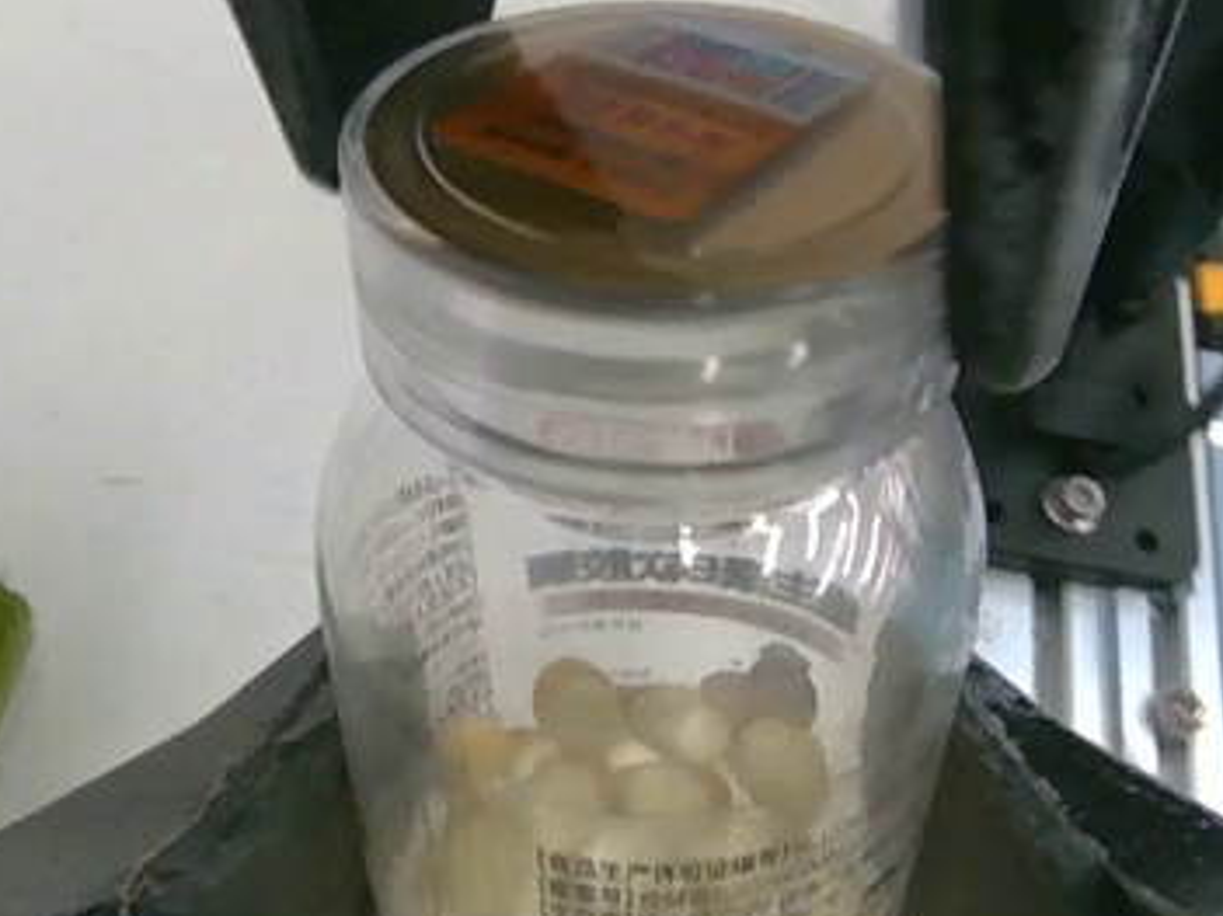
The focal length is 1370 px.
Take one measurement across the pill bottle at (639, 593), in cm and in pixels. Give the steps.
Actual span ≈ 4.7 cm
Endpoints: (322, 593), (977, 593)
Span in the image = 977 − 322 = 655 px
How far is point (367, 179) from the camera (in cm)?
7.7
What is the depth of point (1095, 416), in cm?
33.0
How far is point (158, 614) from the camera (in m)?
0.276
